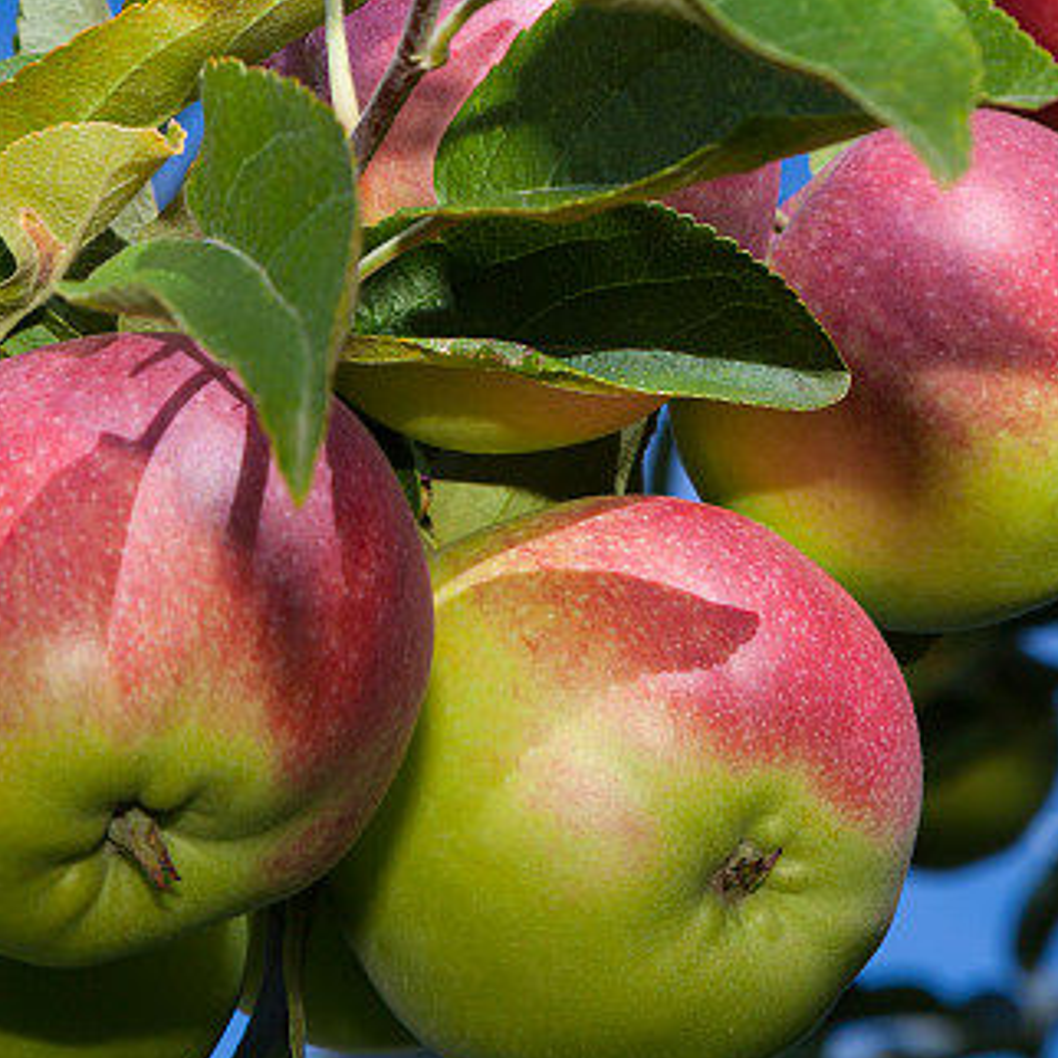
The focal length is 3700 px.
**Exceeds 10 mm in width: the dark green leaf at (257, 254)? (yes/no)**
Yes.

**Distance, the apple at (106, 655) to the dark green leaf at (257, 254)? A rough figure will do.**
48 mm.

